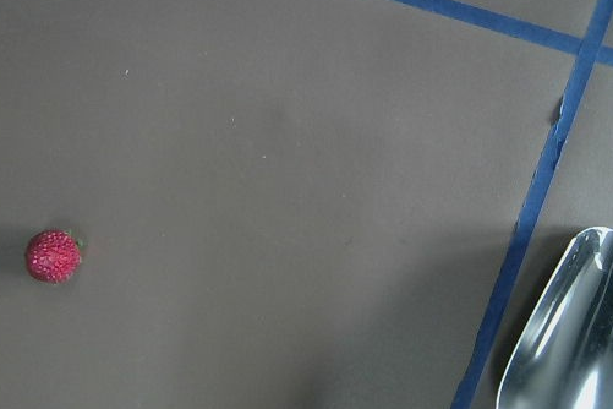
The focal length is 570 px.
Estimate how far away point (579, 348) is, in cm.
30.7
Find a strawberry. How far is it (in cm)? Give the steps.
Pixel: (52, 251)
Opposite edges: (53, 230), (53, 282)
Size in the image = 282 - 230 = 52 px
Actual size ~ 3.1 cm
Distance = focal length * actual size / size in the image = 570 * 3.1 / 52 = 34.0 cm
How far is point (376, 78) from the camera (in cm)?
33.4
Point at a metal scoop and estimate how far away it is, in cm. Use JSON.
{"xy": [592, 397], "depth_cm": 30.3}
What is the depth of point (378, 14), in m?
0.333
